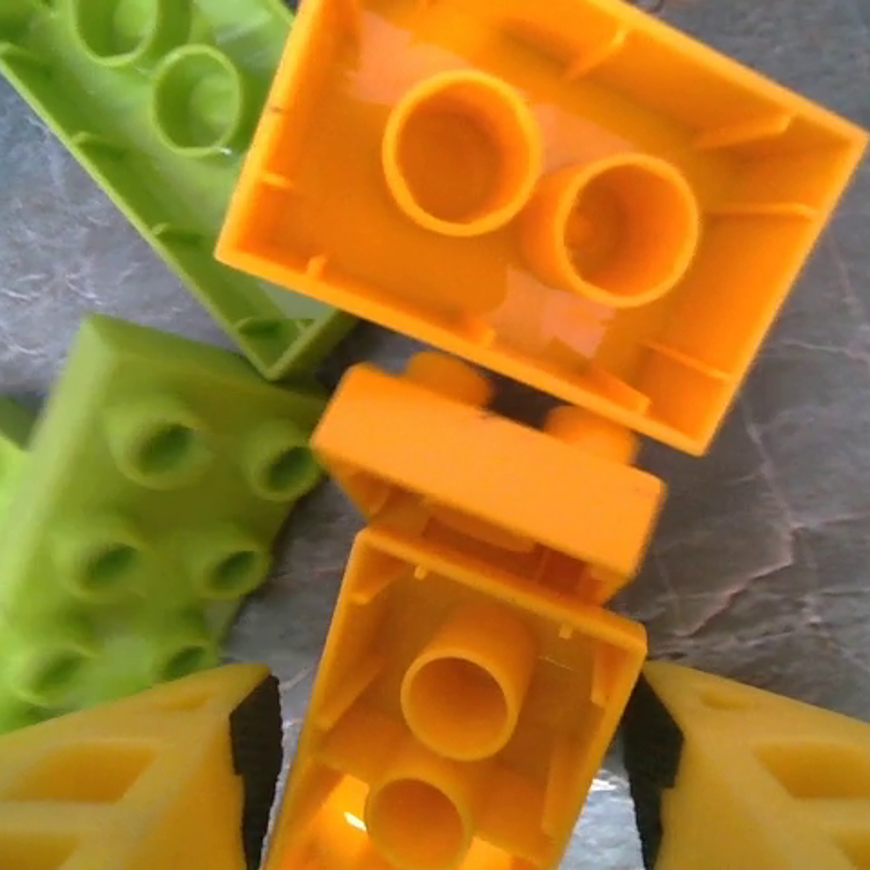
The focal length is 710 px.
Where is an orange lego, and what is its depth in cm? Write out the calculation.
Position in the image: (548, 189)
Edge pixels: (277, 72), (790, 283)
Apparent span = sqrt((790 - 277)**2 + (283 - 72)**2) = 555 px
True span ~ 4.7 cm
Distance = focal length * true span / apparent span = 710 * 4.7 / 555 = 6.0 cm
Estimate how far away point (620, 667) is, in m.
0.07
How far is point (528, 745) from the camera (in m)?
0.08
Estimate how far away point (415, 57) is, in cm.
6.1
